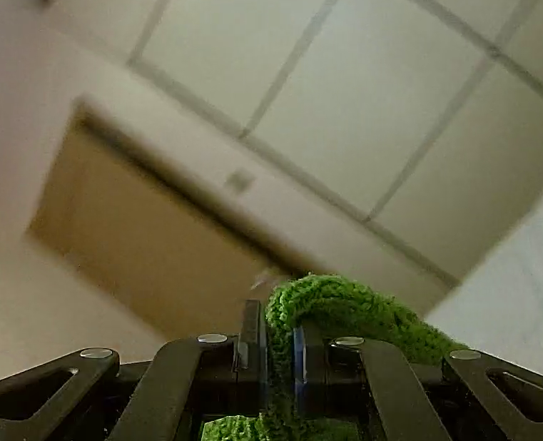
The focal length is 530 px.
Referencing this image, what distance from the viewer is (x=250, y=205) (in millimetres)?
2220

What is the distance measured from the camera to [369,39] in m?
1.846

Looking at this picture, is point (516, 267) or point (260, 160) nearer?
point (516, 267)

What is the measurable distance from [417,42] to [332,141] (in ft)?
1.648

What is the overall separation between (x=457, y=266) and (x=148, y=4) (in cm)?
166.6

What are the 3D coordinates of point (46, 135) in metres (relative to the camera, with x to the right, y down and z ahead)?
(-1.092, -0.403, 2.400)

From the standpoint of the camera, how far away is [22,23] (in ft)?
6.958

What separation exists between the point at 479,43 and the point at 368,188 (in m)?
0.704

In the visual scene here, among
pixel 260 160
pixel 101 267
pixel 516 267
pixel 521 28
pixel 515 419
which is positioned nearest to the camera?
pixel 515 419

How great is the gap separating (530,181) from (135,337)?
1956 millimetres

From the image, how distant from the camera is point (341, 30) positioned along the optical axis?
185.9cm

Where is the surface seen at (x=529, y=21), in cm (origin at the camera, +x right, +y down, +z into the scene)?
(93.1, -69.6, 164.8)

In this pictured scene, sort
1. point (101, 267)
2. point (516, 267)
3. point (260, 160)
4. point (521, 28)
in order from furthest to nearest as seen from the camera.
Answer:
1. point (101, 267)
2. point (260, 160)
3. point (521, 28)
4. point (516, 267)

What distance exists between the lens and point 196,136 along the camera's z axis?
85.76 inches

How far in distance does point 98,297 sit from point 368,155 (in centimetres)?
155.0

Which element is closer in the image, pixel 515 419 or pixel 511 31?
pixel 515 419

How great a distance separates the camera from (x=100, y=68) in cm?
219.3

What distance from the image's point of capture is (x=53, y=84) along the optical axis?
2283 millimetres

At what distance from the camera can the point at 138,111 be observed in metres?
2.218

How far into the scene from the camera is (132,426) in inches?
2.67

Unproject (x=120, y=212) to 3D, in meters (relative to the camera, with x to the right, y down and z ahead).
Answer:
(-0.696, -0.033, 2.386)

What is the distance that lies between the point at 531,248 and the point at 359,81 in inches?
45.41

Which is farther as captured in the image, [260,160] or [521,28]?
[260,160]
